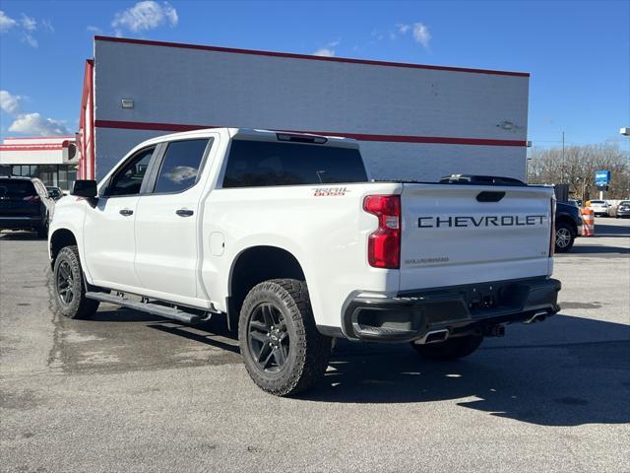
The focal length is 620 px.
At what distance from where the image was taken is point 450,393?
4.91m

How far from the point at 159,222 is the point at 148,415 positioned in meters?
1.95

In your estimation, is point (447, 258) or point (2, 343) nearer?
point (447, 258)

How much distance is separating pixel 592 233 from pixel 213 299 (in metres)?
22.1

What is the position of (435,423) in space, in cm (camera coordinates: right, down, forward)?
(83, 128, 424)

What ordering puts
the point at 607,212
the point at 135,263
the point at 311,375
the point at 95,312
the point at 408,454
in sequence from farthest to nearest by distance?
the point at 607,212 → the point at 95,312 → the point at 135,263 → the point at 311,375 → the point at 408,454

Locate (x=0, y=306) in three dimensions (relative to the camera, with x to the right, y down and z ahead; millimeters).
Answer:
(-4106, 919, 8070)

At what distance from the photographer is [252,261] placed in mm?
5059

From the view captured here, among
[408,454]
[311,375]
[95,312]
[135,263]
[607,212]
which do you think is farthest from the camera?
[607,212]

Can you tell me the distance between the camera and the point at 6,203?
17578 millimetres

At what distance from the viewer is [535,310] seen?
478 centimetres

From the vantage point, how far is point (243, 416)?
4.30 metres

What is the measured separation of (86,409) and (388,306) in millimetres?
2277

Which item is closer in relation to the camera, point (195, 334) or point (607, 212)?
point (195, 334)

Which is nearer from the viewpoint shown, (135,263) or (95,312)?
(135,263)

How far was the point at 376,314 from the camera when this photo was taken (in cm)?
399

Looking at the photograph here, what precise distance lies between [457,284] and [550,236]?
130 cm

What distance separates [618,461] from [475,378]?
1.71 meters

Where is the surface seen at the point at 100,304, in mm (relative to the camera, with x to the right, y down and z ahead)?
(-2952, 943, 8523)

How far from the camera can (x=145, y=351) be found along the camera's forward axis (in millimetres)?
6043

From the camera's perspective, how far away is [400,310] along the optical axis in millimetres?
3934

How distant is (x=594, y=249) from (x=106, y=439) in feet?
57.1

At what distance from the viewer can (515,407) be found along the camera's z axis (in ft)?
15.1
